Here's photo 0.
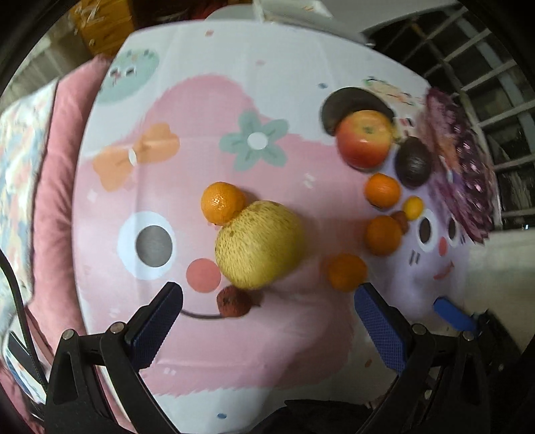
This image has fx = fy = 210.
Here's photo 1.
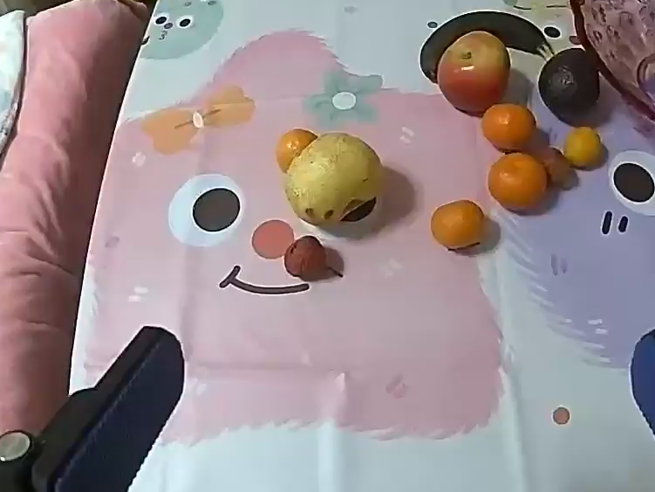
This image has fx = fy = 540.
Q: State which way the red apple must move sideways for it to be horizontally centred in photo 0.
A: left
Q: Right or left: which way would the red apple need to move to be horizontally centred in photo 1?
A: left
